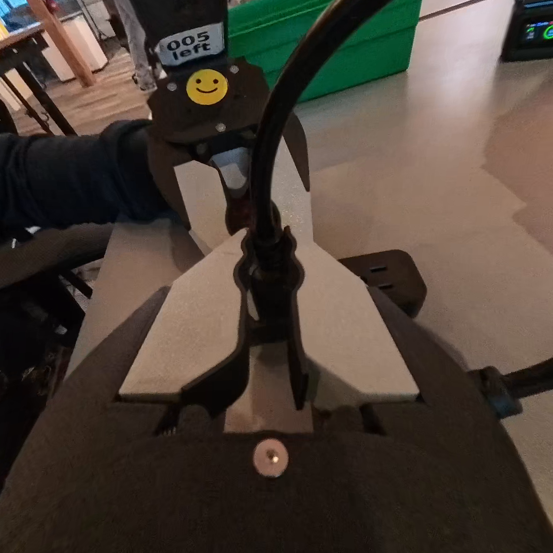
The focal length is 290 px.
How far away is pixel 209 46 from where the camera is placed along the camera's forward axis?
163 millimetres

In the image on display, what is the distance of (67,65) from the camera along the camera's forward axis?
4.136 m

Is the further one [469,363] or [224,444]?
[469,363]

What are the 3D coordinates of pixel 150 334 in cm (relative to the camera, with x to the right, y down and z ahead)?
(-3.3, 1.5, 7.8)

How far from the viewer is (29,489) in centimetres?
5.1

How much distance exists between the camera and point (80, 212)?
1.040 ft

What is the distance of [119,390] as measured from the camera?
0.065 meters

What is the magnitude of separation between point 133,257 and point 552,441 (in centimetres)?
30.7

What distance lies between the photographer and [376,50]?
1.203 ft

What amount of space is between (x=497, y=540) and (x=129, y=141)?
12.89 inches

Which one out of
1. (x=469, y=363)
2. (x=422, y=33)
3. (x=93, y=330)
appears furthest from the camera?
(x=422, y=33)

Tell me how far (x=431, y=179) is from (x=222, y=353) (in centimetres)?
25.5

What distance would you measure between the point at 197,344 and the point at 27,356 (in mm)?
335

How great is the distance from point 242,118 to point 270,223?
0.301 ft

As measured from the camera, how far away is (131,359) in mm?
72

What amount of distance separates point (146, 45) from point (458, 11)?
3576 mm

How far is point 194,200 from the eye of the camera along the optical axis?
0.168m

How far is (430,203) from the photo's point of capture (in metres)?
0.236

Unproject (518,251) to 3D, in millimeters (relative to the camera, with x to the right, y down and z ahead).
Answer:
(157, -17, 194)

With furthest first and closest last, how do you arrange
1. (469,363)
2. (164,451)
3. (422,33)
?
(422,33)
(469,363)
(164,451)

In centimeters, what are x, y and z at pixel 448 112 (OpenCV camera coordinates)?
(18.5, -17.8, 31.0)

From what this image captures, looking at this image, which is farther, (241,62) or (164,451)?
(241,62)

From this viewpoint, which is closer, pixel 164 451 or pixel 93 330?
pixel 164 451
